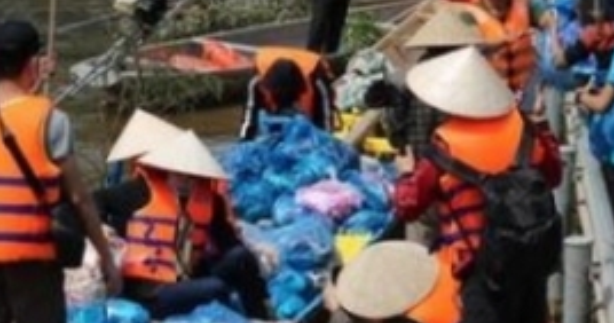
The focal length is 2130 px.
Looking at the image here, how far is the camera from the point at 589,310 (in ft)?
25.6

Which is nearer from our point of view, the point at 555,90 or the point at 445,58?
the point at 445,58

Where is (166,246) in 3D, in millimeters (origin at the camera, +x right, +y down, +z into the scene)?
(-643, 387, 9755)

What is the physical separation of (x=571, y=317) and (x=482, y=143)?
0.71 meters

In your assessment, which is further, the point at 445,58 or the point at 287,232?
the point at 287,232

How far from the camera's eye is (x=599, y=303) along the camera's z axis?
24.5ft

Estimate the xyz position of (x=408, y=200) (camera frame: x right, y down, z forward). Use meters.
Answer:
(0.37, 0.14, 7.79)

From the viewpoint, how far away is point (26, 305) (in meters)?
7.74

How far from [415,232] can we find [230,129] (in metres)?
6.25

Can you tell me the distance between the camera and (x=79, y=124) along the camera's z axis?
17.5 meters

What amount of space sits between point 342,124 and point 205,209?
15.5 ft

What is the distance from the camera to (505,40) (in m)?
11.1

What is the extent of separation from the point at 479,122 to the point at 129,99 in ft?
32.5

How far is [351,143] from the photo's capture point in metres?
13.6

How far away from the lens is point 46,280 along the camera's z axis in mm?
7756

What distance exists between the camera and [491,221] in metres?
7.41

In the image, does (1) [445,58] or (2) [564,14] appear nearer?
(1) [445,58]

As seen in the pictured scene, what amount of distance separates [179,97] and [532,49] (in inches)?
238

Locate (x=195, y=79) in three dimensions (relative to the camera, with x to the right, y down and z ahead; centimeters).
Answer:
(-93, -69, 1779)

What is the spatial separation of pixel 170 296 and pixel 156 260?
7.2 inches

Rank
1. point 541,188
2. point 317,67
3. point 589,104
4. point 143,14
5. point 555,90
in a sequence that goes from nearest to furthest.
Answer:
1. point 541,188
2. point 589,104
3. point 555,90
4. point 317,67
5. point 143,14

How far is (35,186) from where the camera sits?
761cm

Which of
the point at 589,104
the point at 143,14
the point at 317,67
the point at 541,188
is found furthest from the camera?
the point at 143,14
